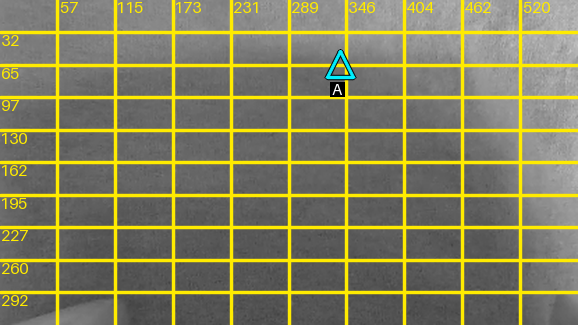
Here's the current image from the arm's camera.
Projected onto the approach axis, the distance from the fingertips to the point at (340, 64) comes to 3 cm.
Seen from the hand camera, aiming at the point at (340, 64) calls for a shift up.
